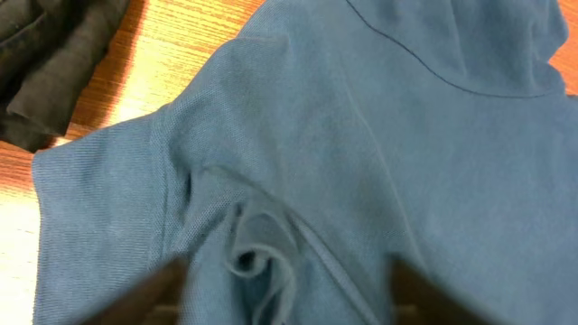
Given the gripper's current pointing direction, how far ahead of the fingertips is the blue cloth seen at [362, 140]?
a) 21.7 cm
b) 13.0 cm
b) 13.0 cm
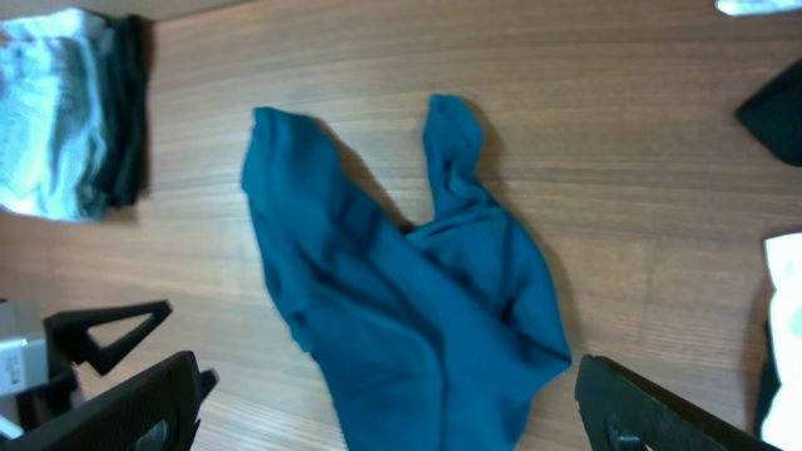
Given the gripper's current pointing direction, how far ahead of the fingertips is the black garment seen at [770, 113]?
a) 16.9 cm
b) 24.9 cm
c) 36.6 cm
b) 24.9 cm
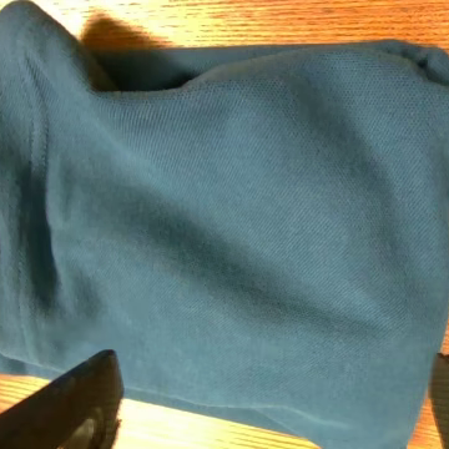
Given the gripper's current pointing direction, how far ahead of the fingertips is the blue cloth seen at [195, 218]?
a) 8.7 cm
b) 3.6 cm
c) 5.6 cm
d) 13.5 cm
a) 8.7 cm
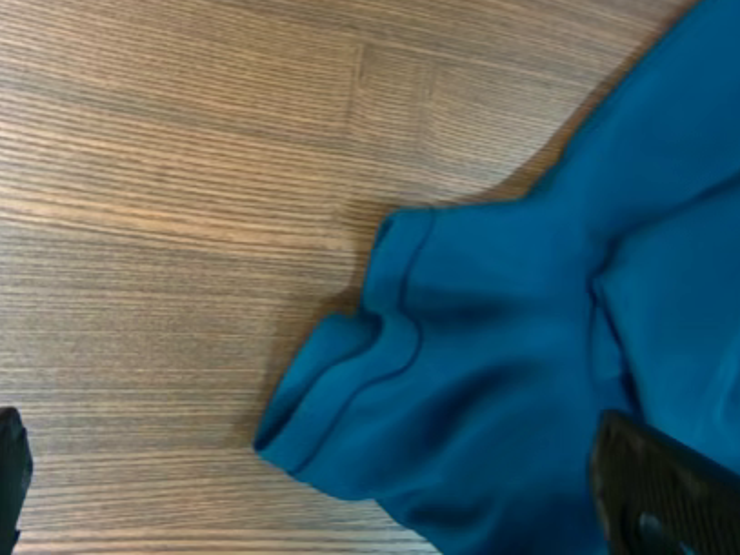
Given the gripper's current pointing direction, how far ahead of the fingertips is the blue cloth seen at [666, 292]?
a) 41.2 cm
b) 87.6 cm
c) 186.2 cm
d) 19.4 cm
d) 19.4 cm
